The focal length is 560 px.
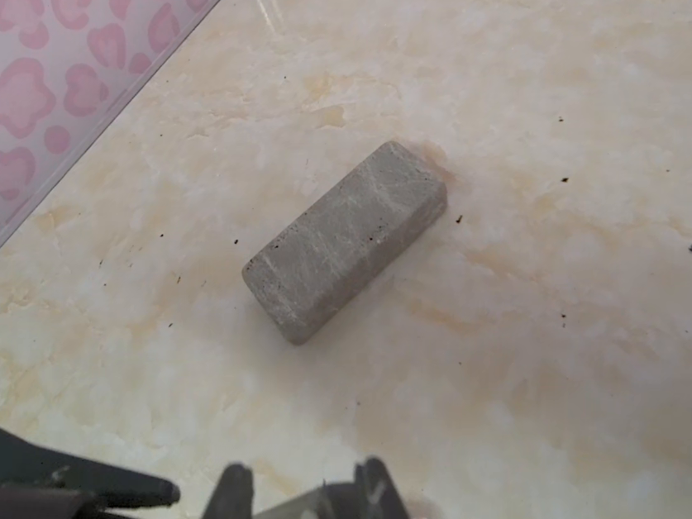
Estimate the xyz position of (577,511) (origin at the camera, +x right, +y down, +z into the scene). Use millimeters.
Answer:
(122, 123, 333)

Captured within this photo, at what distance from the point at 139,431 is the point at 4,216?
385mm

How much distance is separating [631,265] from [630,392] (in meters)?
0.079

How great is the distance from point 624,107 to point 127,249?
1.456 ft

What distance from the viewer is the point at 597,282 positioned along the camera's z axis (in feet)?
1.270

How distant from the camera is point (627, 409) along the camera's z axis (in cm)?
35.0

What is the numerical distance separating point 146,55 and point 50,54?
135 mm

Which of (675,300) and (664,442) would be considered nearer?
(664,442)

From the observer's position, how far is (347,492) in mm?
98

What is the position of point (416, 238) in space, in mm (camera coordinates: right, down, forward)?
(52, -18, 438)

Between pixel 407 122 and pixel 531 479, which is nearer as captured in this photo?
pixel 531 479

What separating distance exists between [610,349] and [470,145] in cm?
18.1

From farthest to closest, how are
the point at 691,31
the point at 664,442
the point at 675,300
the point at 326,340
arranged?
the point at 691,31 > the point at 326,340 > the point at 675,300 > the point at 664,442

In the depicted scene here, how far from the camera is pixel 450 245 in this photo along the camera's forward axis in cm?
42.9

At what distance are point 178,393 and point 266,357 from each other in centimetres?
7.4

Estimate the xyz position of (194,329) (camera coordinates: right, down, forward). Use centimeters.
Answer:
(-12.4, 5.1, 45.4)

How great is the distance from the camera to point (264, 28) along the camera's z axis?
627mm

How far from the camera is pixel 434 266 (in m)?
0.423

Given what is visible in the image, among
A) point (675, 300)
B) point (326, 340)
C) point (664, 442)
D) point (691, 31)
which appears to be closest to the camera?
point (664, 442)

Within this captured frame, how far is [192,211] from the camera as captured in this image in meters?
0.518

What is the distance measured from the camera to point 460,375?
15.05 inches

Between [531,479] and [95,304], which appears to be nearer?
[531,479]

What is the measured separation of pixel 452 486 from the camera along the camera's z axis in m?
0.354
